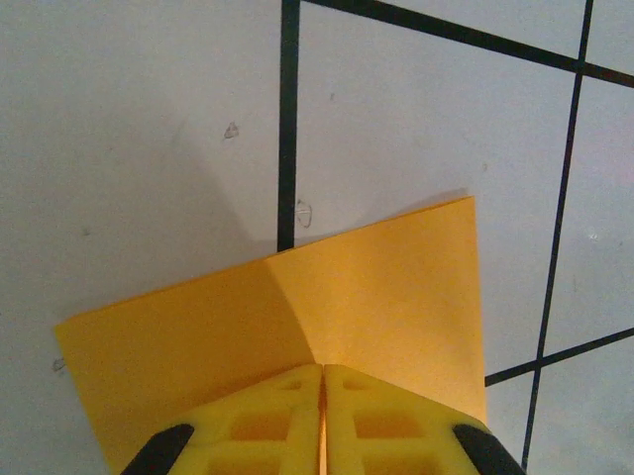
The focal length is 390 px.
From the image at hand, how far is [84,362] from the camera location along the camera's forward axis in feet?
0.224

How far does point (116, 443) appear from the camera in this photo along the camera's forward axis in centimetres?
7.3

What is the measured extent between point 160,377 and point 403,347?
0.060 meters

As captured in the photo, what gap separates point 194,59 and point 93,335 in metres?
0.052

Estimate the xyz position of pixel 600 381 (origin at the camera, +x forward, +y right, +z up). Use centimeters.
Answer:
(16.5, 12.1, -6.0)

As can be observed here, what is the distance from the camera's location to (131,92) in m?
0.065

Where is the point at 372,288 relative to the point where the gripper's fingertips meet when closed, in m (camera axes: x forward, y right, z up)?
(0.002, 0.013, 0.022)

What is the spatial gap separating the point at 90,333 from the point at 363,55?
0.253 ft

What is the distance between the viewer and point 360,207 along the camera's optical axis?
0.091 metres

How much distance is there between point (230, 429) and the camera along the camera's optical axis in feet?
0.213

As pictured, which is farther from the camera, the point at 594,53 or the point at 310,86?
the point at 594,53

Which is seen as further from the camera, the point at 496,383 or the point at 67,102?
the point at 496,383

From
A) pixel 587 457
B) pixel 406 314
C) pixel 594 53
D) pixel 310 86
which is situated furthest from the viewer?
pixel 587 457

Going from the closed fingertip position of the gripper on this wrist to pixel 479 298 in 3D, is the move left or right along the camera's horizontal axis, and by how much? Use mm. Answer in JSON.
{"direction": "right", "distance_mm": 47}

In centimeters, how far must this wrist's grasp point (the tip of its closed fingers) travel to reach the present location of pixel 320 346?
1.0

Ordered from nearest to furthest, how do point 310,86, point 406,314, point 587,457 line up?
point 310,86
point 406,314
point 587,457

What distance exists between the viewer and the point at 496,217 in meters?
0.115

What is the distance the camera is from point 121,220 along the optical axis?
0.068m

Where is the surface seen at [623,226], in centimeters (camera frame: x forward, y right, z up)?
(15.1, 12.0, 0.5)

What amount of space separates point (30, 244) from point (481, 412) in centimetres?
12.9

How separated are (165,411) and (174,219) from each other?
0.038 metres

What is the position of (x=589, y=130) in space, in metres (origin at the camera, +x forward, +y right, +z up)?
(0.130, 0.092, 0.037)

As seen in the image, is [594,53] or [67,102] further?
[594,53]

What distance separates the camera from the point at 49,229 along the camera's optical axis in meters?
0.063

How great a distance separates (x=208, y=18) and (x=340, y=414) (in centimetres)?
7.3

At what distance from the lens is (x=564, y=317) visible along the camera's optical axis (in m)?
0.142

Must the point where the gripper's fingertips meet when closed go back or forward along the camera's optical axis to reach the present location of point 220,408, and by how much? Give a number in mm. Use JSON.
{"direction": "back", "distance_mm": 25}
